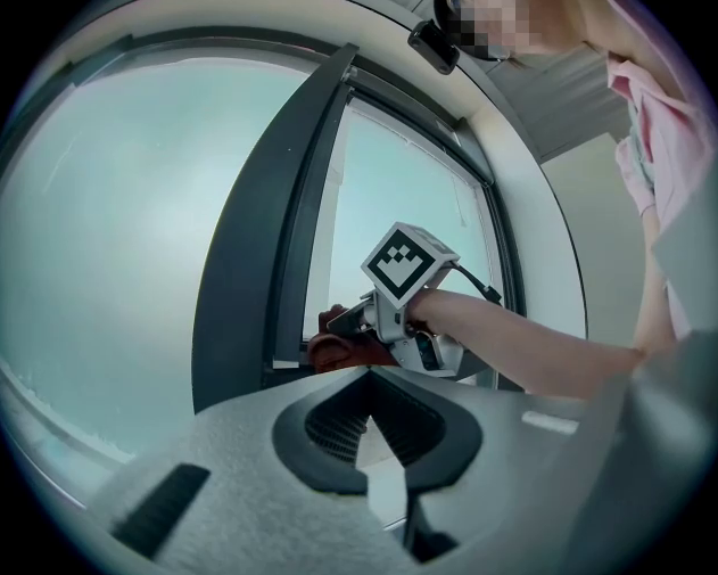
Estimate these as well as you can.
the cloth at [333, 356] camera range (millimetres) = 213
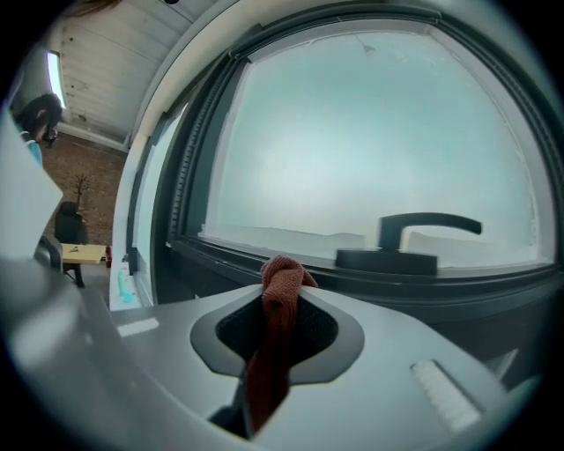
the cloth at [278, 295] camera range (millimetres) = 78
